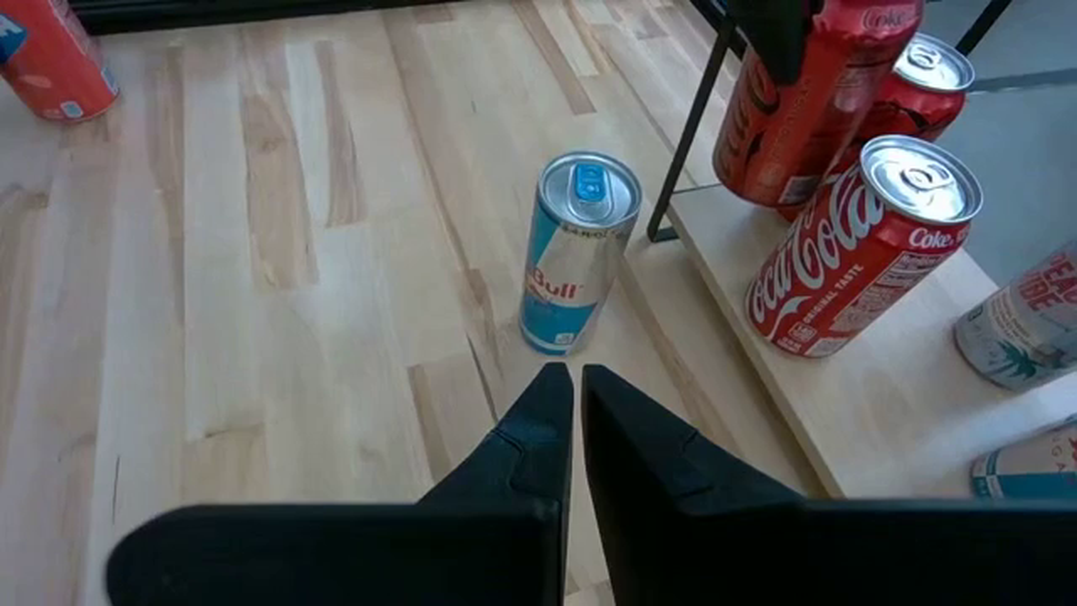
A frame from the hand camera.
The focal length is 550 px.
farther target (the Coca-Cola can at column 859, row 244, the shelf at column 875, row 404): the shelf
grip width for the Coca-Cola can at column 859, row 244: 2.5 in
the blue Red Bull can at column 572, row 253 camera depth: 10.8 in
